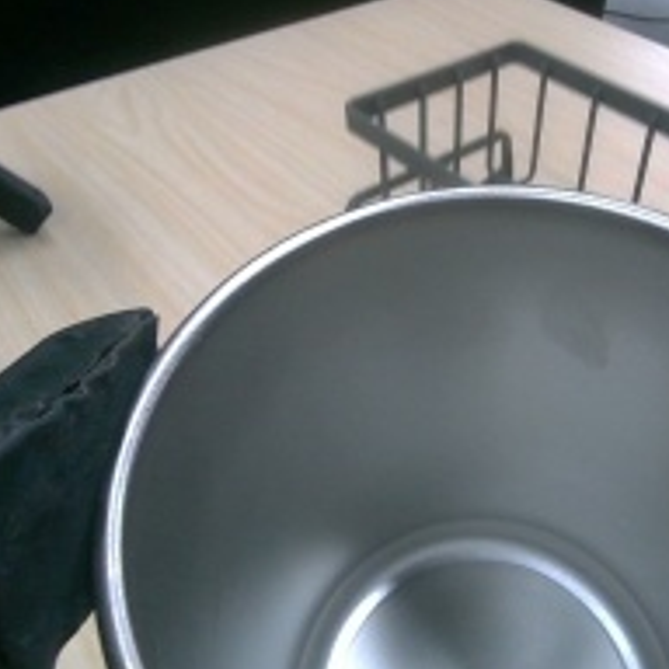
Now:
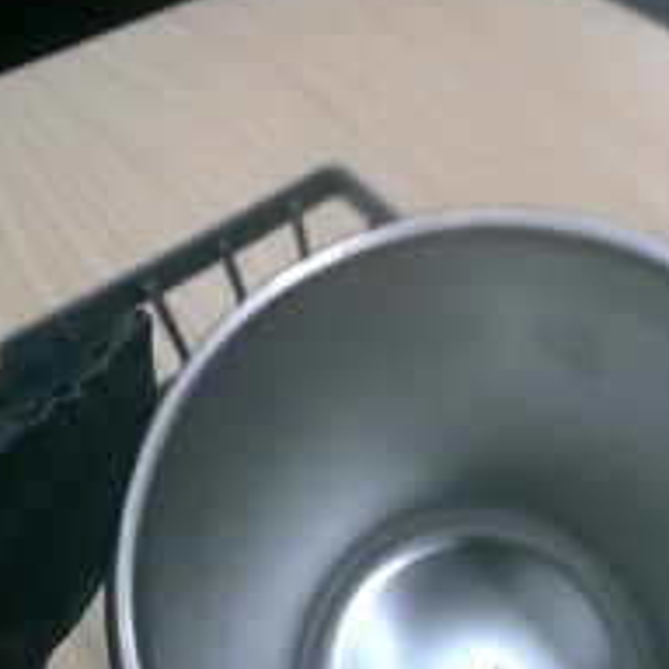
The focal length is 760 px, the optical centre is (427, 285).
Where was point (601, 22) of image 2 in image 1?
[627, 45]
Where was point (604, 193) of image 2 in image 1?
[647, 142]
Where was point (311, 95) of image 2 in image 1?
hidden
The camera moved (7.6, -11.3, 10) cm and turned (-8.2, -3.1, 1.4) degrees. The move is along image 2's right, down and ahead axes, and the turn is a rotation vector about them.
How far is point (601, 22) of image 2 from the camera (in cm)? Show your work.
In image 1: (627, 45)
Lens distortion: small
Without the rotation = (627, 45) rotated by (8.2, 3.1, -1.4) degrees = (677, -92)
Parallax in y = -92 − 22 = -114 px
Pixels from centre = -92 − 285 = -377 px
Depth = (focal length × move down − pixels from centre × move ahead) / parallax = (760 × (-11.3) − (-377) × 10) / (-114) = (-8588 − (-3770)) / (-114) = -4818 / (-114) = 42.3 cm
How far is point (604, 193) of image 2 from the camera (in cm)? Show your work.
In image 1: (647, 142)
Lens distortion: small
Without the rotation = (647, 142) rotated by (8.2, 3.1, -1.4) degrees = (697, 15)
Parallax in y = 15 − 193 = -178 px
Pixels from centre = 15 − 285 = -270 px
Depth = (focal length × move down − pixels from centre × move ahead) / parallax = (760 × (-11.3) − (-270) × 10) / (-178) = (-8588 − (-2700)) / (-178) = -5888 / (-178) = 33.1 cm
